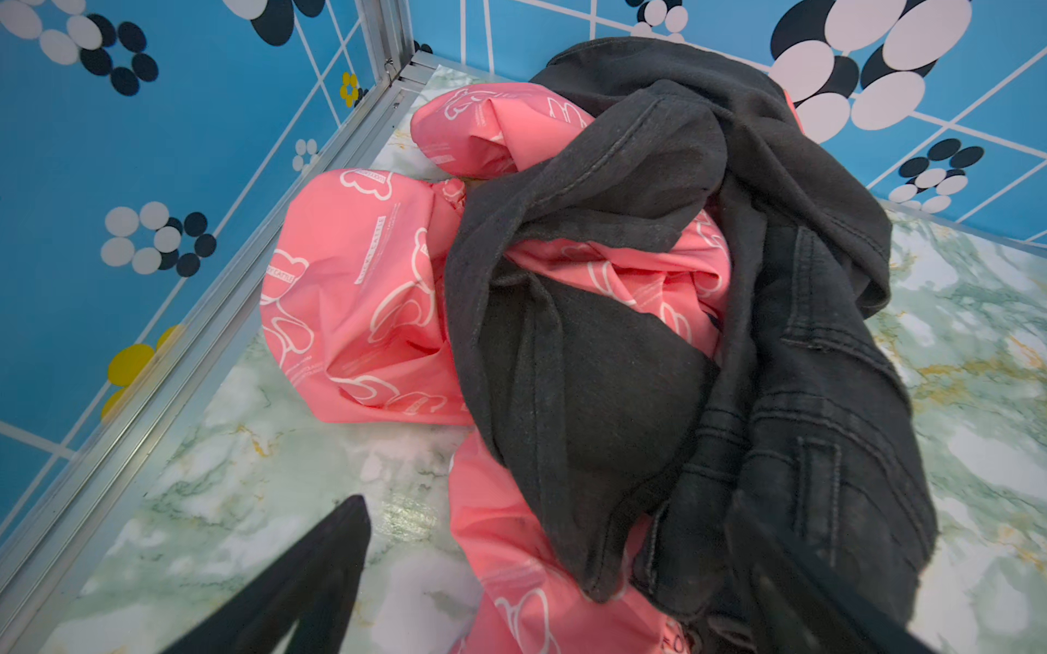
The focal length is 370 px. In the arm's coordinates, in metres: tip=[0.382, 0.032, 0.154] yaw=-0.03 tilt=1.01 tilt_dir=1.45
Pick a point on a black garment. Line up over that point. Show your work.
Black garment: at (619, 428)
Going straight down, the gripper lands at: (508, 527)
Error right in the image ≈ 0.050 m
Error up in the image ≈ 0.039 m
Image right, in the arm's axes = (cos(yaw), sin(yaw)) = (cos(-0.03), sin(-0.03)) = (1.000, -0.030)
Image up, in the arm's axes = (-sin(yaw), cos(yaw)) = (0.030, 1.000)
Move = error right * image right + error up * image up = 0.050 * (1.000, -0.030) + 0.039 * (0.030, 1.000) = (0.051, 0.037) m
Goal = tip + move = (0.382, 0.032) + (0.051, 0.037) = (0.433, 0.069) m
Length of the move = sqrt(0.051^2 + 0.037^2) = 0.063 m
Lined up already (within 0.02 m)? 0.063 >= 0.02, so no
